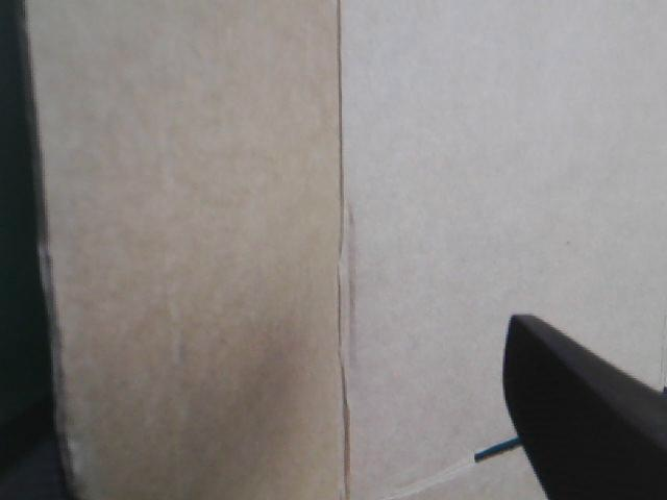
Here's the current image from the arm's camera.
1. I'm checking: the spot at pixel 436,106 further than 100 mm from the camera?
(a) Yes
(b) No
a
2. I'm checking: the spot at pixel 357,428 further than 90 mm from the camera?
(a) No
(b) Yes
b
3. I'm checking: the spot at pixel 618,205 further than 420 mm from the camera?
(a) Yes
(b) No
b
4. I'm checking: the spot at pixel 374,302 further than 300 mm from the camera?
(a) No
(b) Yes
a
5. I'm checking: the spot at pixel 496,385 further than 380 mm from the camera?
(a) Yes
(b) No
b
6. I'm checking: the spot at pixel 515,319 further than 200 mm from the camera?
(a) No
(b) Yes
a
